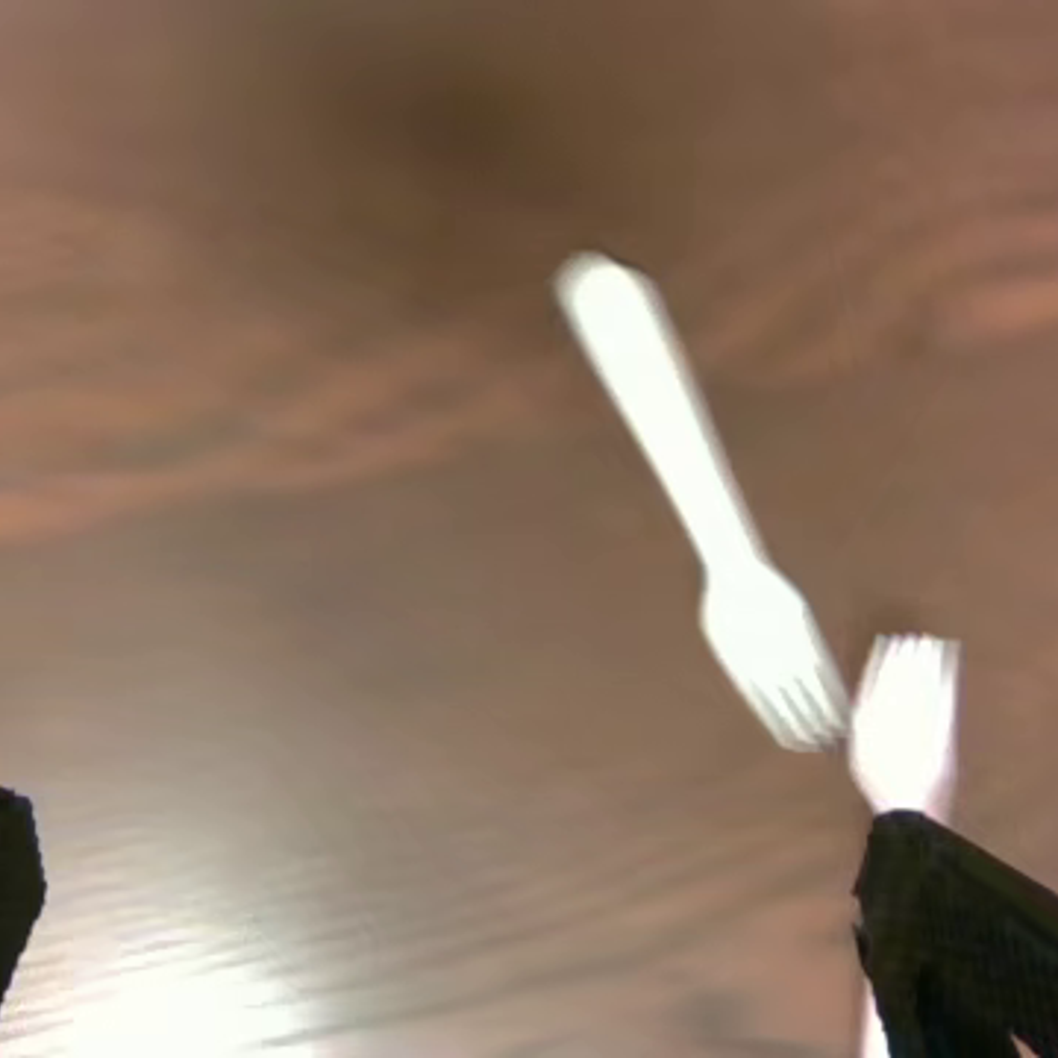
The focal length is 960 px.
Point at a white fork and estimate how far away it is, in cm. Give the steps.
Location: (759, 627)
Endpoints: (582, 257), (817, 748)
Size in the image = sqrt((817 - 582)^2 + (748 - 257)^2) = 544 px
True size ≈ 17.0 cm
Depth = focal length * true size / size in the image = 960 * 17.0 / 544 = 30.0 cm
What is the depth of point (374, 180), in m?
0.295
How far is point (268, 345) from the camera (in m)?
0.289
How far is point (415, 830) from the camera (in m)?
0.285
